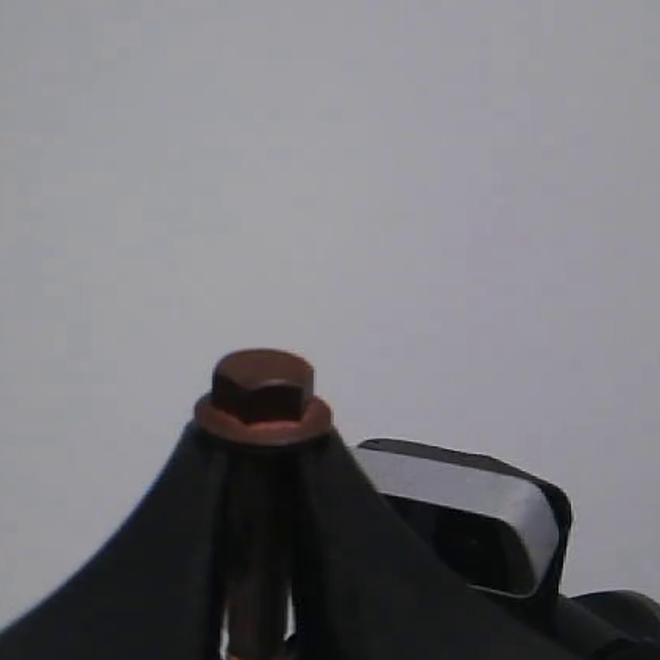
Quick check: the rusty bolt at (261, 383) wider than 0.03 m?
Nope.
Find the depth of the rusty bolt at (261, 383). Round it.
4 in.
